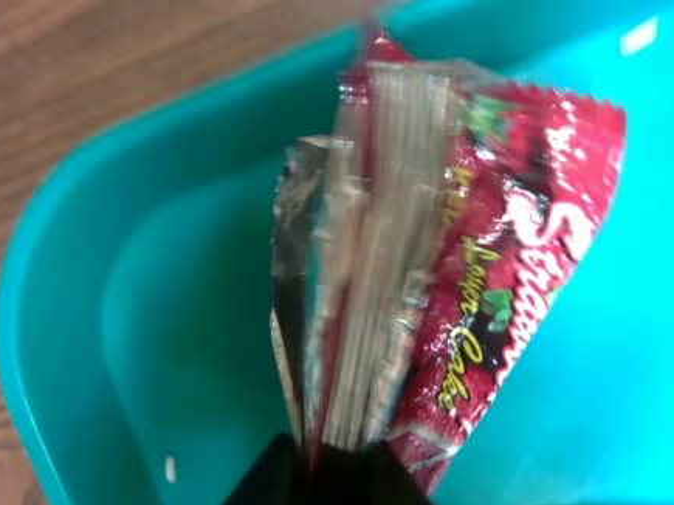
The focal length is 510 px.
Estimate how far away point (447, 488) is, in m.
0.111
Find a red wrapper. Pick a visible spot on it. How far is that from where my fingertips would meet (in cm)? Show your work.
Where the fingertips would meet: at (326, 458), depth ≈ 9.5 cm
Red wrapper: at (538, 160), depth ≈ 7.1 cm
Forward = object depth - fingertip depth = 7.1 - 9.5 = -2.4 cm
Right of the fingertips ≈ 3.0 cm
Down from the fingertips ≈ -5.1 cm
Distance = sqrt(forward^2 + right^2 + down^2) = sqrt((-2.4)^2 + 3.0^2 + (-5.1)^2) = 6.4 cm
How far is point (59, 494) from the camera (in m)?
0.108
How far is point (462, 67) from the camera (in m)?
0.075
